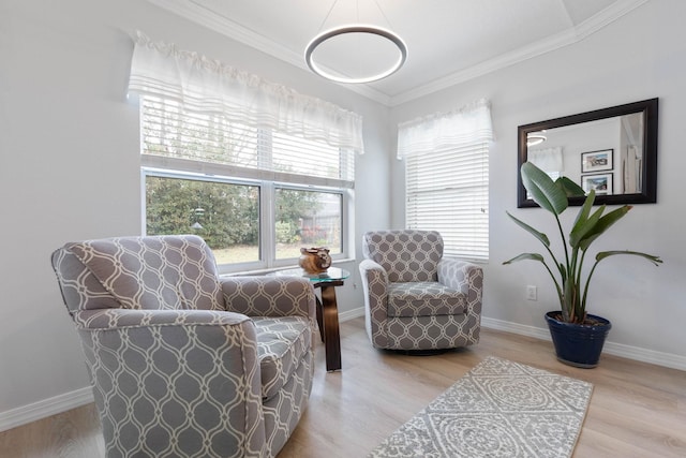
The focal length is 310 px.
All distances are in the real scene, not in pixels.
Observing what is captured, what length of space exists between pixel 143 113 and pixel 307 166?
4.24 ft

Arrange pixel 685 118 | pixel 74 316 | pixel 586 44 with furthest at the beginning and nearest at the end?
1. pixel 586 44
2. pixel 685 118
3. pixel 74 316

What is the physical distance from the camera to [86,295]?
3.77 feet

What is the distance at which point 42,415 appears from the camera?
162cm

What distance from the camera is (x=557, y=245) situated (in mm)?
2545

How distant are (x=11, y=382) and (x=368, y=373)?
6.13 feet

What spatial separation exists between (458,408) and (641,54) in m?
2.63

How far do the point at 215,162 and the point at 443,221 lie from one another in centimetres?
225

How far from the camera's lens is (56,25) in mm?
1649

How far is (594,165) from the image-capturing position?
2.35 meters

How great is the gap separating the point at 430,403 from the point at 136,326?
1.45 meters

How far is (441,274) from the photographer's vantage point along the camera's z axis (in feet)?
8.75

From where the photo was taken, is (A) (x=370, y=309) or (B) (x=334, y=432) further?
(A) (x=370, y=309)

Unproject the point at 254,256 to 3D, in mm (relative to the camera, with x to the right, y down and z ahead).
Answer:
(-716, 226, 2543)

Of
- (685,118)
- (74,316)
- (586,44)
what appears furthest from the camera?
(586,44)

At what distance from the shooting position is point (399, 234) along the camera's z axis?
2891 mm

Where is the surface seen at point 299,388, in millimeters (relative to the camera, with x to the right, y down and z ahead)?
(-197, 724, 1424)

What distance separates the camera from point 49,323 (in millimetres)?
1650

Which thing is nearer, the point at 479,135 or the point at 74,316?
the point at 74,316

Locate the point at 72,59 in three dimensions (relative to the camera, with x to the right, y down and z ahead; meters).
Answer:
(-1.46, -0.91, 1.69)

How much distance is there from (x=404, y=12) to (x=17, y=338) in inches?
117

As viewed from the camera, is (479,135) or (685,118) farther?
(479,135)

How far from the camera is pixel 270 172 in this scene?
253cm
